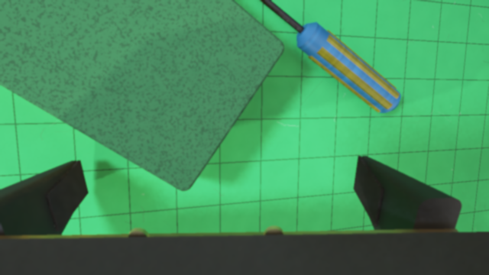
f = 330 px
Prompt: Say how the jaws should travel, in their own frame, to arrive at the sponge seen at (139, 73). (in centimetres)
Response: left 2.6 / up 4.1 / back 0.3

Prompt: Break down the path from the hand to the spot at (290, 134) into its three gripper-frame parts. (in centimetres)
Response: right 3.3 / up 0.2 / forward 3.5

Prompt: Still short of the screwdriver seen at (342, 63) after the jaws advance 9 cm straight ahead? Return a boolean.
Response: false

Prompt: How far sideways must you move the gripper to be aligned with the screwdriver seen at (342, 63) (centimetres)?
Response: right 5.5

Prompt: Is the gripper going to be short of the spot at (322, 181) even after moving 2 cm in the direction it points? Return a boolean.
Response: true

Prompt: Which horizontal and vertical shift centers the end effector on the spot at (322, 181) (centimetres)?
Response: right 5.1 / down 2.4

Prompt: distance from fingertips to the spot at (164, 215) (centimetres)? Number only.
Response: 3.9

